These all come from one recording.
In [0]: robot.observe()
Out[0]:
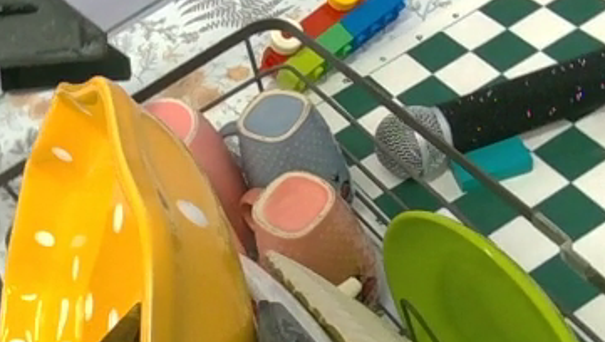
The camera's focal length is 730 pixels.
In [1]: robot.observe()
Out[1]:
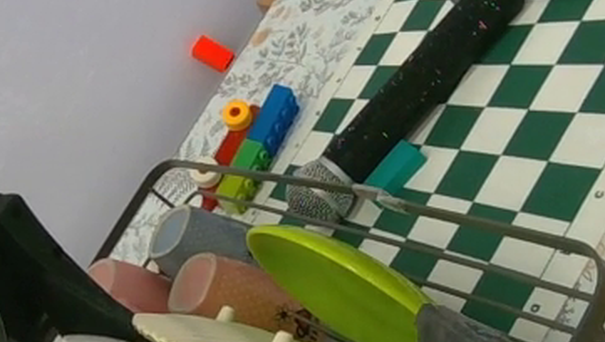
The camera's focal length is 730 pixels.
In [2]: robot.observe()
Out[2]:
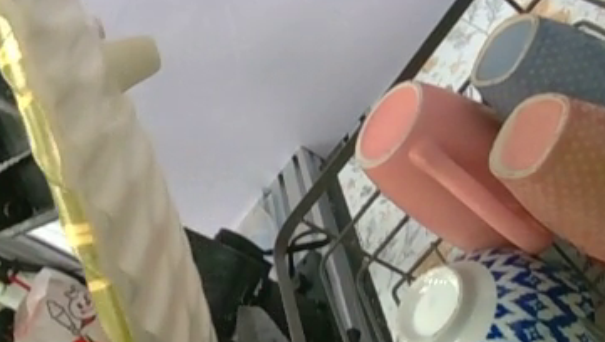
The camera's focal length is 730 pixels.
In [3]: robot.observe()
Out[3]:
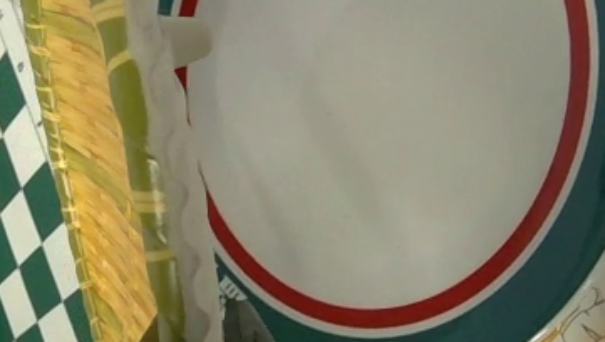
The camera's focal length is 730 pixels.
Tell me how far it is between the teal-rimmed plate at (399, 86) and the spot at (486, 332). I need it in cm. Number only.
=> 7.9
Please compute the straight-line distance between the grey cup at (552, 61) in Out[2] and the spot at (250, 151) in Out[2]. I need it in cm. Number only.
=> 54.1
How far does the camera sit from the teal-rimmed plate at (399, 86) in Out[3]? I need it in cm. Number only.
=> 23.2
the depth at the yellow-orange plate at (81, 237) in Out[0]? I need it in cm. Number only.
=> 20.8
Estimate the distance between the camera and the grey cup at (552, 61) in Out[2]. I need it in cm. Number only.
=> 38.0
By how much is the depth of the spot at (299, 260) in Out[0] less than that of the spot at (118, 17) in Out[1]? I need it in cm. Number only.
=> 51.5
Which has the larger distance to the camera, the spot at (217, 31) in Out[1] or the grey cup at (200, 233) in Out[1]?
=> spot at (217, 31) in Out[1]
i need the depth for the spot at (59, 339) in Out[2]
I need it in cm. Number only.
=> 85.1
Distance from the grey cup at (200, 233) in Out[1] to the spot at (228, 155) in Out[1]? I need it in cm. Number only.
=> 19.3
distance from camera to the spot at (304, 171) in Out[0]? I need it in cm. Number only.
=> 44.4
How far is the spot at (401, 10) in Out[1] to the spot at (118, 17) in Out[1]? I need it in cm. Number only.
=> 38.7
